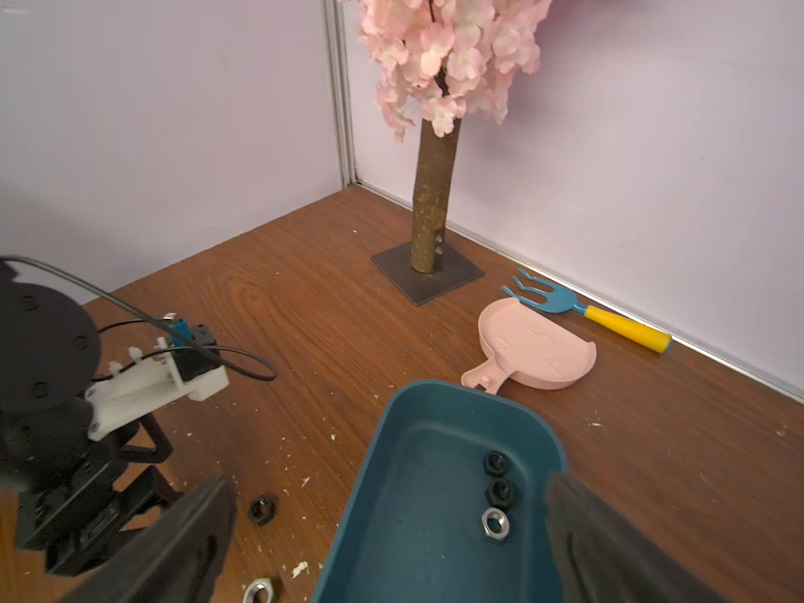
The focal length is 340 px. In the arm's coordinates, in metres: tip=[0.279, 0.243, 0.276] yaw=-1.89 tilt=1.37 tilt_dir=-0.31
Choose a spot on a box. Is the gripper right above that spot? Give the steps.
Box: pixel (401, 407)
Spot straight below the gripper: below the image
Error right in the image ~ 0.011 m
Error up in the image ~ 0.173 m
Image right, in the arm's axes = (cos(yaw), sin(yaw)) = (cos(-1.89), sin(-1.89)) = (-0.314, -0.949)
Image up, in the arm's axes = (-sin(yaw), cos(yaw)) = (0.949, -0.314)
Move = error right * image right + error up * image up = 0.011 * (-0.314, -0.949) + 0.173 * (0.949, -0.314) = (0.161, -0.065) m
Target = tip + move = (0.279, 0.243) + (0.161, -0.065) = (0.440, 0.178) m
Distance to move = sqrt(0.161**2 + (-0.065)**2) = 0.174 m
Lined up (within 0.02 m)? 0.174 >= 0.02, so no
